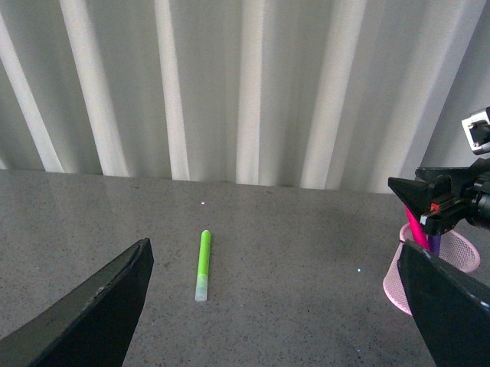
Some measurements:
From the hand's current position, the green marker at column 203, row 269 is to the left.
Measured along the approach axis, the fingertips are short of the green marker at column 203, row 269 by 0.251 metres.
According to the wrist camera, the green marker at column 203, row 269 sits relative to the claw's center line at 0.258 metres down.
